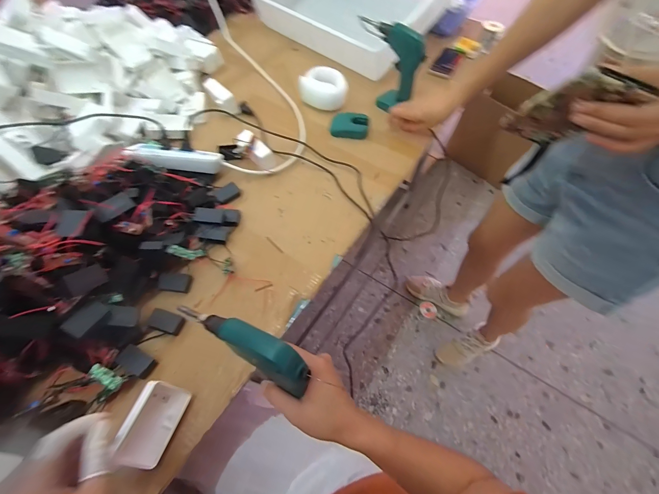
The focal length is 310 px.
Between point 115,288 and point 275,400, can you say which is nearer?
point 275,400

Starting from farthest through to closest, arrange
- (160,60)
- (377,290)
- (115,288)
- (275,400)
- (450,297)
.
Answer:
1. (377,290)
2. (450,297)
3. (160,60)
4. (115,288)
5. (275,400)

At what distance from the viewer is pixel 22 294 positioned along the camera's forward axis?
383 mm

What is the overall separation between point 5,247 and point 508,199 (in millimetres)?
904

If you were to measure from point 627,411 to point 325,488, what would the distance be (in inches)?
49.73

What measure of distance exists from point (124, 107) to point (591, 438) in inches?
69.09

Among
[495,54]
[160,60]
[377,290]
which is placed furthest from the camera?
[377,290]

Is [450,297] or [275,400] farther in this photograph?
[450,297]

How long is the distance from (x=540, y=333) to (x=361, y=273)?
30.09 inches

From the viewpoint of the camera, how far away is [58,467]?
28.2cm

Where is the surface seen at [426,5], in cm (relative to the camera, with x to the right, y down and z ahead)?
(23.8, -59.0, 75.1)

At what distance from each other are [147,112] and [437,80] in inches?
29.69

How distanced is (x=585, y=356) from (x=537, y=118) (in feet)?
4.50

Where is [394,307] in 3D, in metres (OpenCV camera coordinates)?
(0.292, 0.274, 1.389)

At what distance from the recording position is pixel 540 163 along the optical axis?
601mm

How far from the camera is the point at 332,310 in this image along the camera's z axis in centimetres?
128.5

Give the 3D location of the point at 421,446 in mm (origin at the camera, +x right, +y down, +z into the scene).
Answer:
(106, 232, 356)

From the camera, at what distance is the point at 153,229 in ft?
1.65

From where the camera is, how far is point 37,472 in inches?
10.61

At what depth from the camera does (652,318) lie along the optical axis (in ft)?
4.37

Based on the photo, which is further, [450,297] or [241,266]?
[450,297]

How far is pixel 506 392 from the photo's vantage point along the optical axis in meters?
1.22

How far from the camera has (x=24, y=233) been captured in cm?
37.5
